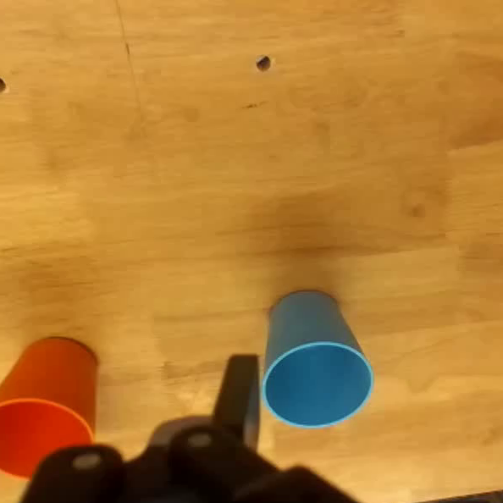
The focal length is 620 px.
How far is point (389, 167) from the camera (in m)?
0.43
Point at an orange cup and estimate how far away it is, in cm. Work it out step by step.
Location: (35, 420)
Opposite edges: (7, 472), (88, 348)
Apparent size = sqrt((88 - 7)^2 + (472 - 348)^2) = 148 px
Real size: about 10.3 cm
Depth = focal length * real size / apparent size = 620 * 10.3 / 148 = 43.1 cm
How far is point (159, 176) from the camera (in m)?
0.42
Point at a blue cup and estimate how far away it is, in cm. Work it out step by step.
Location: (318, 371)
Opposite edges: (275, 306), (338, 422)
Apparent size = sqrt((338 - 275)^2 + (422 - 306)^2) = 132 px
Real size: about 9.8 cm
Depth = focal length * real size / apparent size = 620 * 9.8 / 132 = 46.0 cm
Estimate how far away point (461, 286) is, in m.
0.50
